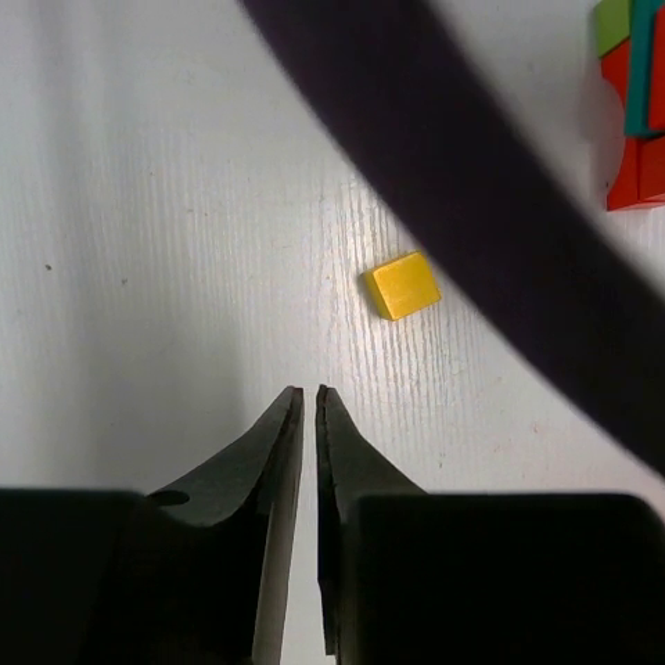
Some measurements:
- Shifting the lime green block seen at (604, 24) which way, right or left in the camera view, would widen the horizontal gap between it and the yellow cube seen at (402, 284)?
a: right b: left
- a
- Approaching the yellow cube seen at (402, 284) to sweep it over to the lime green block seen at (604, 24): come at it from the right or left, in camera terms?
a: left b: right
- a
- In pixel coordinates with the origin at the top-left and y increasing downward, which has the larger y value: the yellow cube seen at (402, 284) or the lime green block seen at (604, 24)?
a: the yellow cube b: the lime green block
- a
